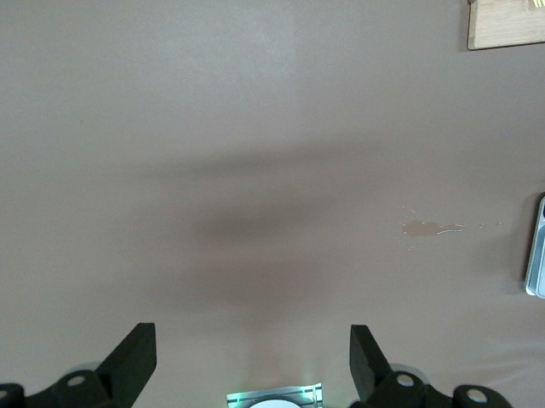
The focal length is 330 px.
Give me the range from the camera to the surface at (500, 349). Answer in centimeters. ~67.8 centimeters
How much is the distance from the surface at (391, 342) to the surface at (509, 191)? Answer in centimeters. ~35.5 centimeters
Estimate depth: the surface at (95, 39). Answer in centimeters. ~44.2 centimeters
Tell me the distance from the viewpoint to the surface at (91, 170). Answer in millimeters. ~499 millimeters
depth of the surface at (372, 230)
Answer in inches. ~22.3 inches
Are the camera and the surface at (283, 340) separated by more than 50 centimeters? yep
